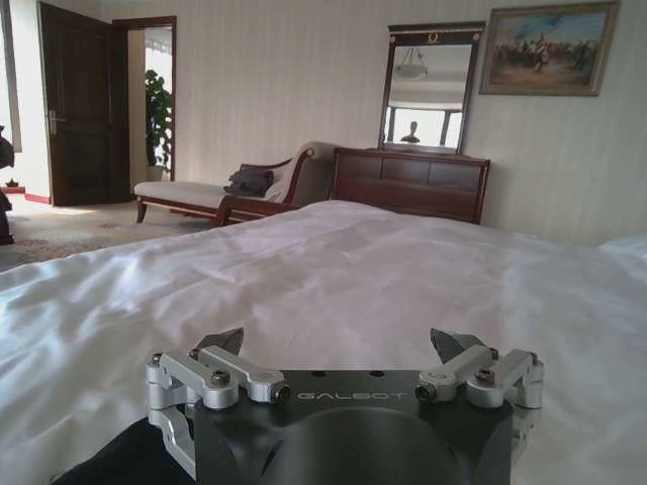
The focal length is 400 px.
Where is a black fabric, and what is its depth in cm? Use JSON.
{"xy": [250, 182], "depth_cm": 339.7}
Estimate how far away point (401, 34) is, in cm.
312.9
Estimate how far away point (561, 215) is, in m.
2.947
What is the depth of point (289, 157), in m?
3.781
